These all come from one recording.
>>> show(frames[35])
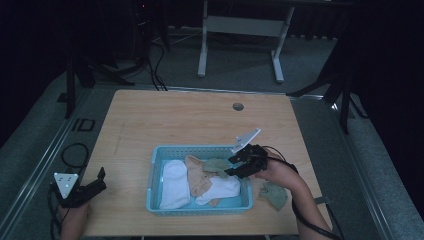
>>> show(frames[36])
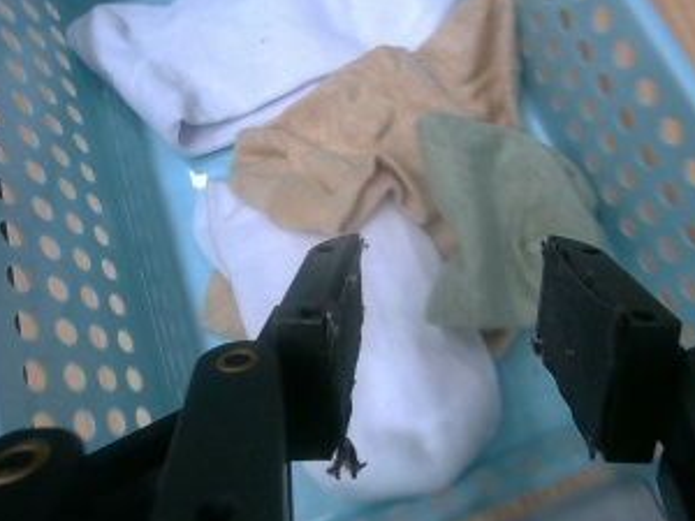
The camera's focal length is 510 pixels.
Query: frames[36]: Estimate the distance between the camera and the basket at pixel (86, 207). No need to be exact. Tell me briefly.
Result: Roughly 21 cm.
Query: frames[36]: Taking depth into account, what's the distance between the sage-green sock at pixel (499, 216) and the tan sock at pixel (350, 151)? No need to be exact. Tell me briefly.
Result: Best guess: 7 cm.
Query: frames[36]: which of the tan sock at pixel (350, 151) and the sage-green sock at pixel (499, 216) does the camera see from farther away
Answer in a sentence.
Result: The tan sock, it's more distant.
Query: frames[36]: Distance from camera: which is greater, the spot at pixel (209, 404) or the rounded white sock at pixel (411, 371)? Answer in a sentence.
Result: That would be the rounded white sock at pixel (411, 371).
